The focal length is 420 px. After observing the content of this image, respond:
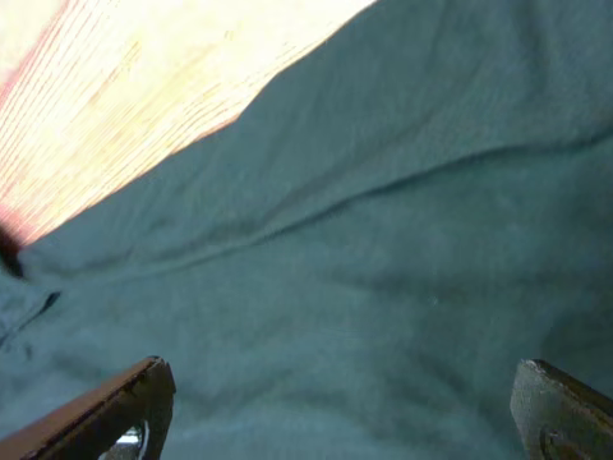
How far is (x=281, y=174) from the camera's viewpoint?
0.214m

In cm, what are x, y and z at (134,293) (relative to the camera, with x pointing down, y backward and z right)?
(4.3, -29.2, -11.6)

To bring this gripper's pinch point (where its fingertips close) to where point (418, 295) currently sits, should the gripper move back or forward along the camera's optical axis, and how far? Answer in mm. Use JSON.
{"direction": "forward", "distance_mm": 82}

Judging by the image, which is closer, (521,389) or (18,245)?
(521,389)

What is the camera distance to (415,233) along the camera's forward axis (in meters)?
0.175

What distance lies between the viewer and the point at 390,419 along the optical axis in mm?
188

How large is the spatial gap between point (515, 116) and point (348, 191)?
7.7 centimetres

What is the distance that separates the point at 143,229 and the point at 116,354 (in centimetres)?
9.9

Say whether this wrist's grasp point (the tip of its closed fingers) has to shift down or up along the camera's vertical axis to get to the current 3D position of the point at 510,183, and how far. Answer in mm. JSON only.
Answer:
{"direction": "up", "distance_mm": 52}

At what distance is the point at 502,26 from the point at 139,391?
6.55 inches

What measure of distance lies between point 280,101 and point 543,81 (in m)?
0.121

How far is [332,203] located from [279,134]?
4.7 centimetres

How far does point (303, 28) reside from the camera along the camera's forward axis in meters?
0.202

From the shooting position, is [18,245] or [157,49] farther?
[18,245]

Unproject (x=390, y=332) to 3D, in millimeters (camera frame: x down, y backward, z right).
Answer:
(46, -185, 38)

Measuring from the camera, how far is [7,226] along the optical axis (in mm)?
397

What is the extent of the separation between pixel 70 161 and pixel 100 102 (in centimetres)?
5.7

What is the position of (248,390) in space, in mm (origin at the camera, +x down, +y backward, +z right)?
(91, -237, -32)

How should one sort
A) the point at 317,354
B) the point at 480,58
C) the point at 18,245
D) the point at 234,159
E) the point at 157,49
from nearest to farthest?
the point at 480,58 < the point at 317,354 < the point at 234,159 < the point at 157,49 < the point at 18,245

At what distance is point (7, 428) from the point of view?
0.419 metres

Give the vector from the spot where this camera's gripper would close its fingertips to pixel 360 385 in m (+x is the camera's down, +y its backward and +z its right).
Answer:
(0.039, -0.101, 0.018)

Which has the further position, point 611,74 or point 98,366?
point 98,366

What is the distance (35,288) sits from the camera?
1.159ft

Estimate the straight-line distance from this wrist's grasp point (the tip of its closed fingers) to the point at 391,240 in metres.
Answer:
0.097

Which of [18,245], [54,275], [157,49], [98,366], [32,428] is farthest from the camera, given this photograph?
[18,245]

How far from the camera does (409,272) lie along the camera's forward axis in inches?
7.00

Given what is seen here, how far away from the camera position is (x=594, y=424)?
62 millimetres
